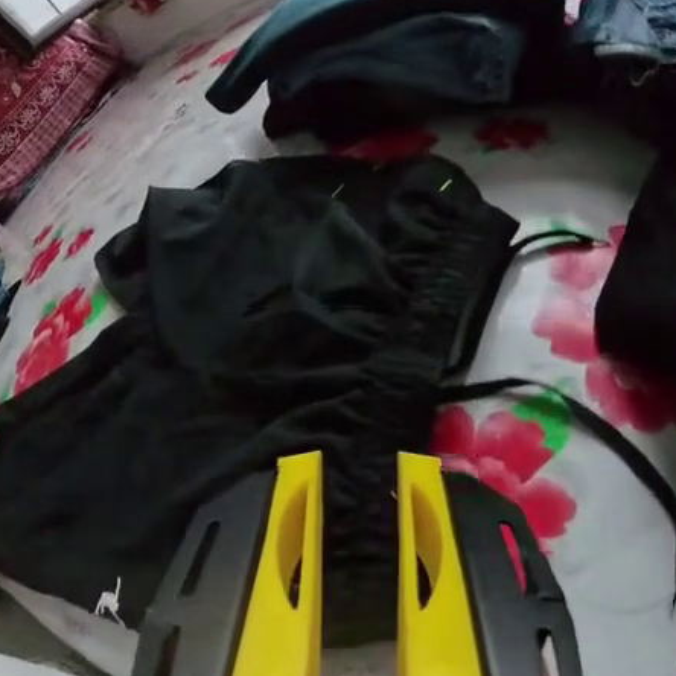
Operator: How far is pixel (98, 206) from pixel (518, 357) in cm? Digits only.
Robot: 79.7
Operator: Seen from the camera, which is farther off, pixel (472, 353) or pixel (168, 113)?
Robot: pixel (168, 113)
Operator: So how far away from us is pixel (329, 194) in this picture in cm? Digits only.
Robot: 41.4
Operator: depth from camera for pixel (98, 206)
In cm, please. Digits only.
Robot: 75.5
